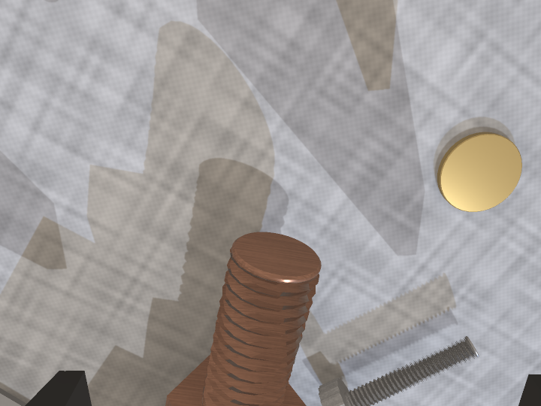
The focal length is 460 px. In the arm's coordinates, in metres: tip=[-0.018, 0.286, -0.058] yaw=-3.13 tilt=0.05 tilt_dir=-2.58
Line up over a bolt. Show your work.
Bolt: at (256, 325)
Spot straight below the gripper: (290, 302)
Offset right in the picture ~ -0.010 m
Offset up in the picture ~ 0.011 m (measured in the arm's xy plane; from this camera angle, the point appears below the landing spot)
Picture right, in the arm's axes = (cos(yaw), sin(yaw)) = (cos(-3.13), sin(-3.13)) = (-1.000, -0.012)
Picture up, in the arm's axes = (-sin(yaw), cos(yaw)) = (0.012, -1.000)
Move = offset right * picture right + offset up * picture up = -0.010 * (-1.000, -0.012) + 0.011 * (0.012, -1.000) = (0.010, -0.011) m
Target = tip + move = (-0.018, 0.286) + (0.010, -0.011) = (-0.008, 0.275) m
Distance to move = sqrt(0.010**2 + (-0.011)**2) = 0.015 m
Lined up before moving (within 0.02 m)? 0.015 < 0.02, so yes
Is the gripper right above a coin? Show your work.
Coin: at (479, 171)
Spot straight below the gripper: (290, 302)
Offset right in the picture ~ 0.042 m
Offset up in the picture ~ 0.037 m
Picture right, in the arm's axes = (cos(yaw), sin(yaw)) = (cos(-3.13), sin(-3.13)) = (-1.000, -0.012)
Picture up, in the arm's axes = (-sin(yaw), cos(yaw)) = (0.012, -1.000)
Move = offset right * picture right + offset up * picture up = 0.042 * (-1.000, -0.012) + 0.037 * (0.012, -1.000) = (-0.042, -0.038) m
Target = tip + move = (-0.018, 0.286) + (-0.042, -0.038) = (-0.060, 0.248) m
Distance to move = sqrt((-0.042)**2 + (-0.038)**2) = 0.057 m
Lined up (within 0.02 m)? 0.057 >= 0.02, so no
